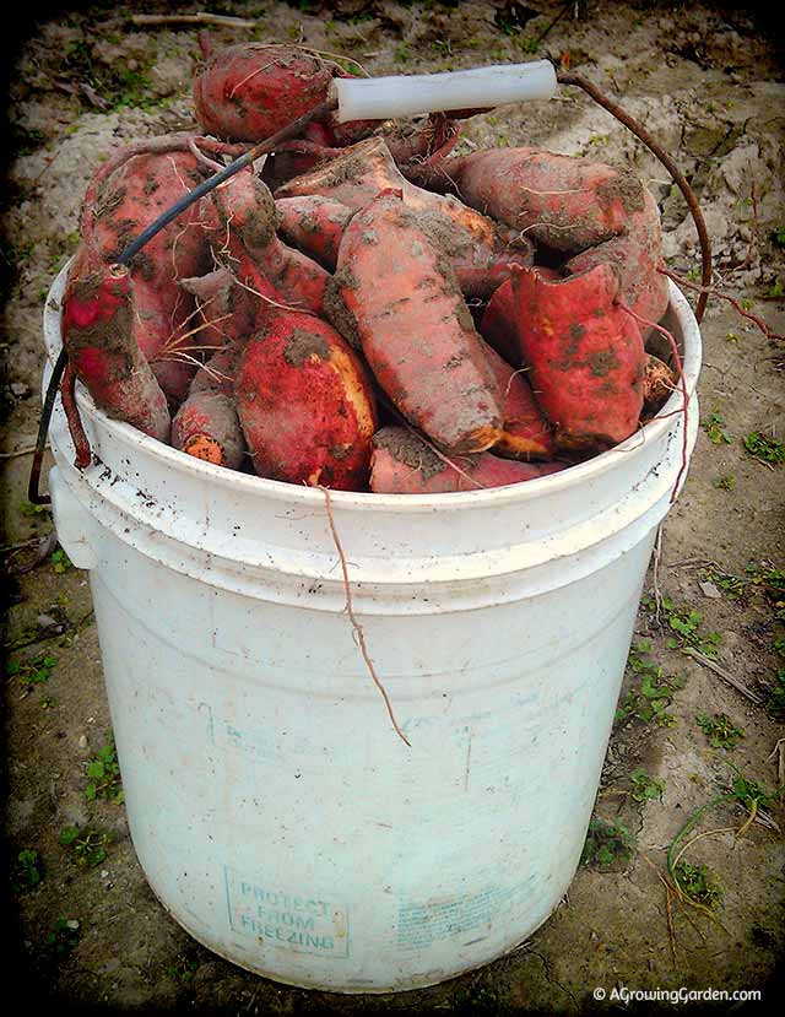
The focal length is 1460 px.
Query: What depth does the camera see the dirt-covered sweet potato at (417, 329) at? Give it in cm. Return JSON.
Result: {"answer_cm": 69.3}
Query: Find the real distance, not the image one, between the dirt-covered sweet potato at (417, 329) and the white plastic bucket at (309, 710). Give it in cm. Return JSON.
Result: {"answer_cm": 19.2}
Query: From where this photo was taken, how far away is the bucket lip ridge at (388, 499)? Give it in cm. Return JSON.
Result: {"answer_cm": 63.8}
